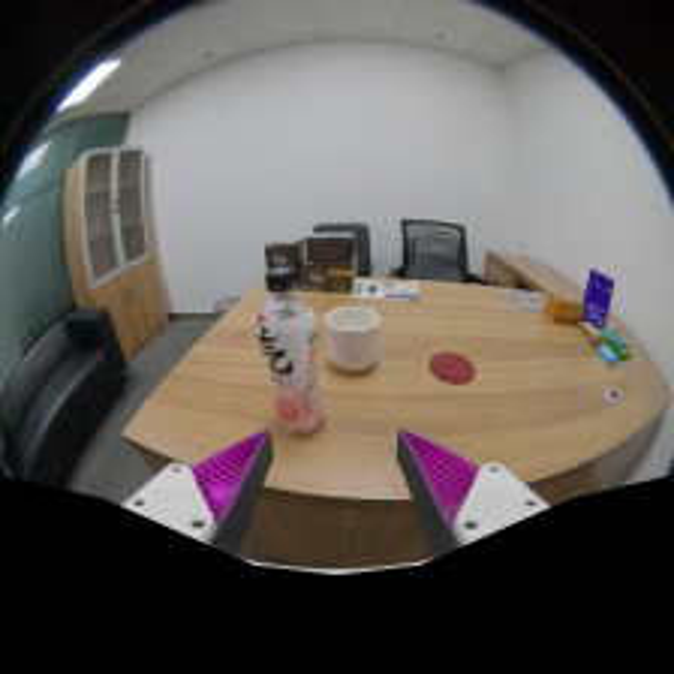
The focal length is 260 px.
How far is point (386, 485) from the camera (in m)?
0.26
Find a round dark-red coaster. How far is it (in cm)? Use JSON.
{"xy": [452, 368], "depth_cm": 43.9}
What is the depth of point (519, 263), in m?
1.22
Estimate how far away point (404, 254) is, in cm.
146.8
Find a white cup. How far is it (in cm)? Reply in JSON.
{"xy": [353, 332], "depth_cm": 39.0}
